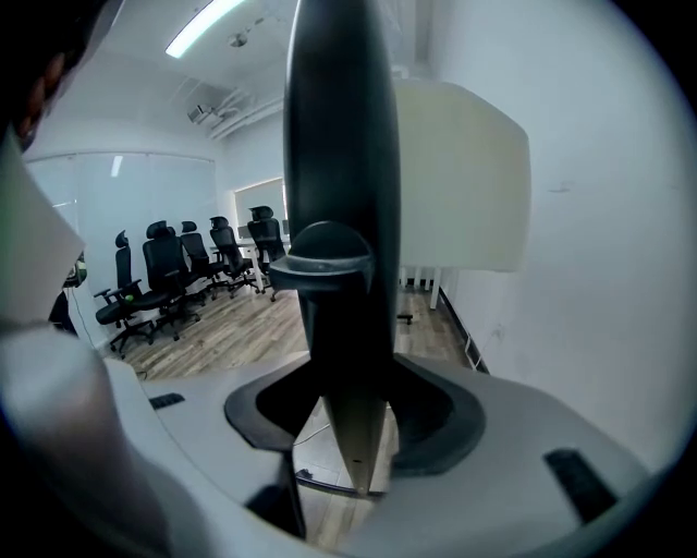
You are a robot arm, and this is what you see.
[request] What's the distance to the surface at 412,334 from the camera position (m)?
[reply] roughly 1.35 meters
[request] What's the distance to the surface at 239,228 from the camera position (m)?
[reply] roughly 2.76 meters
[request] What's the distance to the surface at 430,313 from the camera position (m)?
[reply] roughly 1.63 meters
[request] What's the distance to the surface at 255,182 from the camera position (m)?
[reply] roughly 2.48 meters
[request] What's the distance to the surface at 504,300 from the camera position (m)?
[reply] roughly 0.71 meters
